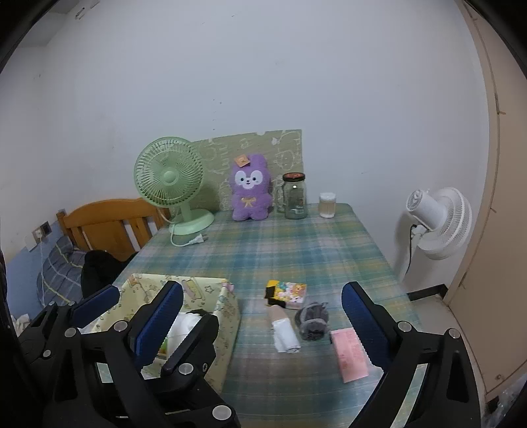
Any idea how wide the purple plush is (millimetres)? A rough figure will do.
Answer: 129 millimeters
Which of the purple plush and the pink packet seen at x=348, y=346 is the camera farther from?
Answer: The purple plush
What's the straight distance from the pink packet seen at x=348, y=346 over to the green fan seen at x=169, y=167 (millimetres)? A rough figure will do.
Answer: 604 millimeters
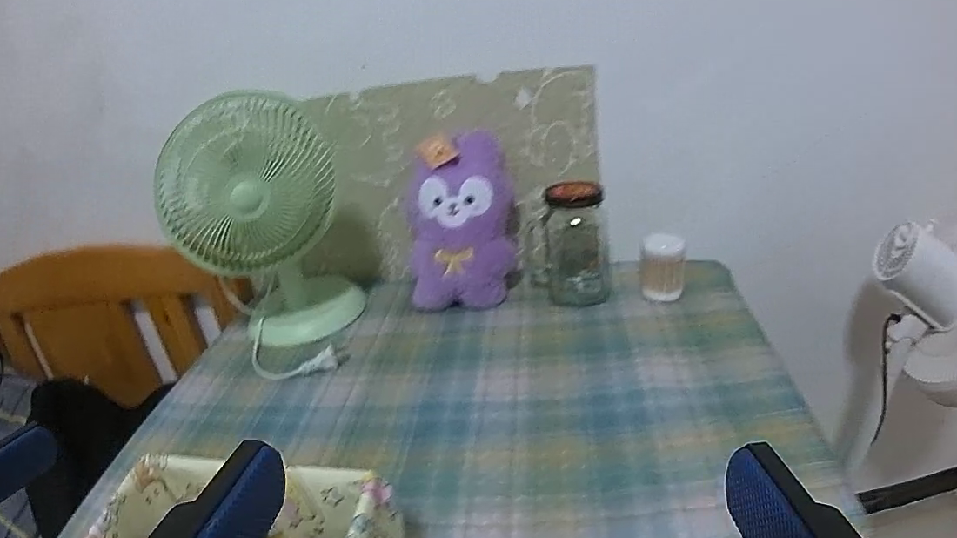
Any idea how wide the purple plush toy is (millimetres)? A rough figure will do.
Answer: 128 millimeters
